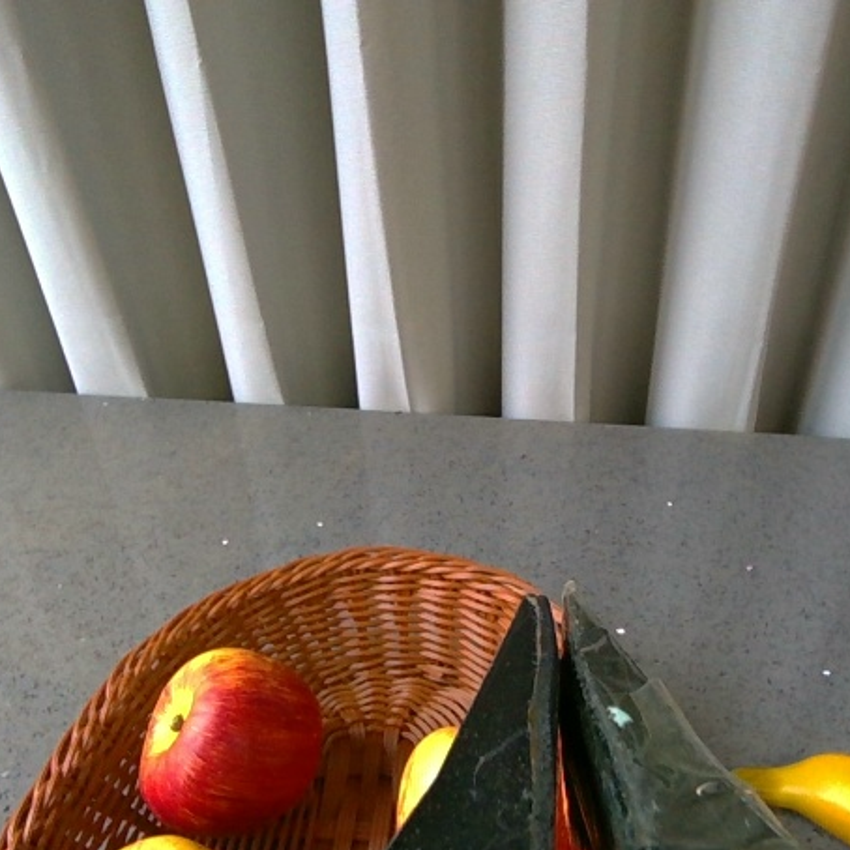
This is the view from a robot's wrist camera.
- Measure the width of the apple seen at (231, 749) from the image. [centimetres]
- 7.2 centimetres.
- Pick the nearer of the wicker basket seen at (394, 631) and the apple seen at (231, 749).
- The apple.
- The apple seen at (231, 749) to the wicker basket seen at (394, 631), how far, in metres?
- 0.126 metres.
